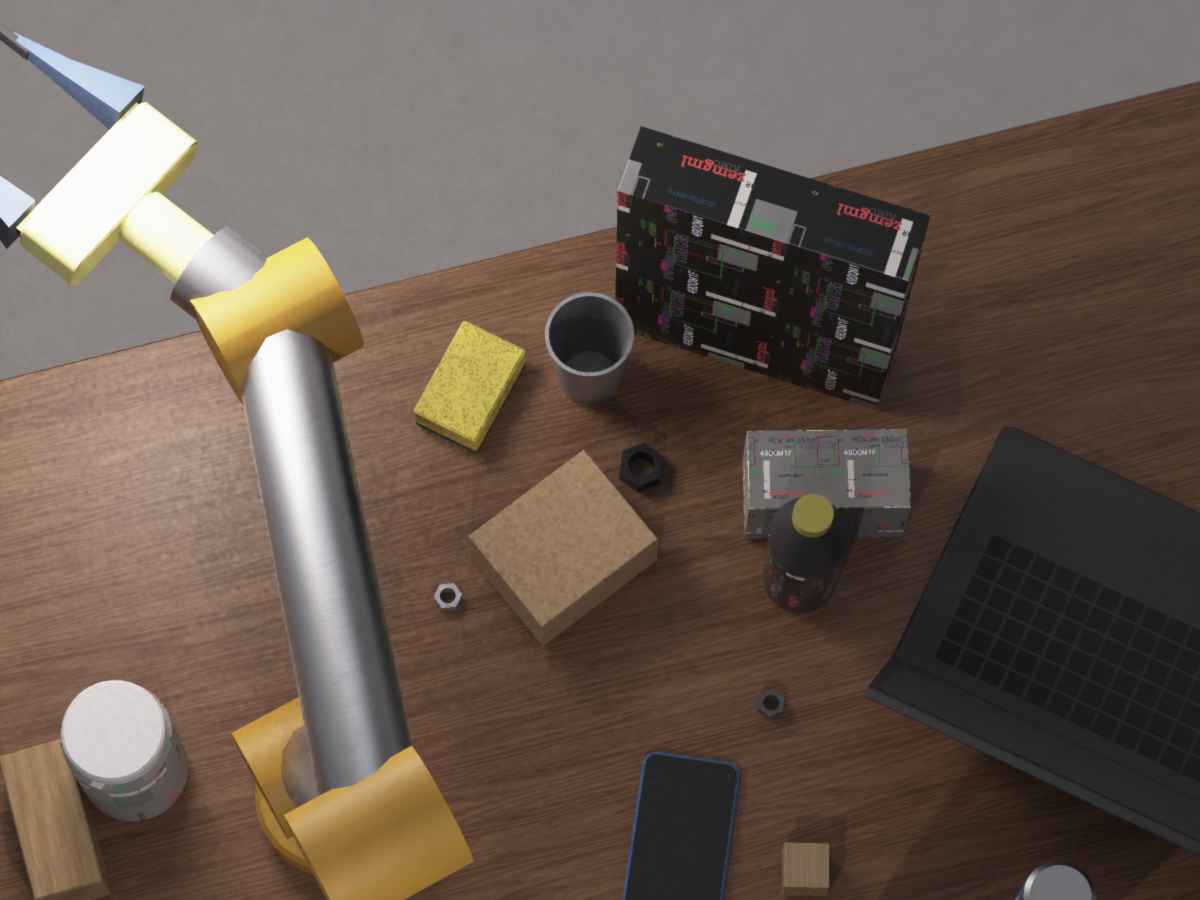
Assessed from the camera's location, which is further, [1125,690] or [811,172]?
[811,172]

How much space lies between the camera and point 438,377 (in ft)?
8.964

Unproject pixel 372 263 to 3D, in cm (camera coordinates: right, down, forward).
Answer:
(-24.1, -19.8, 365.8)

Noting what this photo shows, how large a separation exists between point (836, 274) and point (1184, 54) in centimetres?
133.8

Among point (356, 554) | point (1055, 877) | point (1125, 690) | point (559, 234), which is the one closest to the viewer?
point (356, 554)

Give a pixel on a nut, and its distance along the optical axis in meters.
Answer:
[641, 454], 2.736 meters

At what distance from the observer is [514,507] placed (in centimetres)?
267.1

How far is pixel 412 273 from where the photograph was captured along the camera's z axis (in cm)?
365.5

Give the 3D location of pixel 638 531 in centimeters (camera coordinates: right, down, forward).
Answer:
(3.0, 6.3, 266.5)

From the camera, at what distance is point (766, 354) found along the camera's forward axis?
2722mm

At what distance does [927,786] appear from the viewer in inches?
104.93

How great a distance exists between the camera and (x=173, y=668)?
105.99 inches

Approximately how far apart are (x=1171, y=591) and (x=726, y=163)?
515 mm

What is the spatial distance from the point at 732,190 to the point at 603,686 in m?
0.426

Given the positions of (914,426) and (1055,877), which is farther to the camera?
(914,426)

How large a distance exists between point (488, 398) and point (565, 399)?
0.070 metres

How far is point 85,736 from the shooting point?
253.7cm

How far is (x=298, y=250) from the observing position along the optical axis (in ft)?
8.051

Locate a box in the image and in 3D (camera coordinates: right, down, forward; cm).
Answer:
(831, 473), at (17.8, 1.8, 265.8)
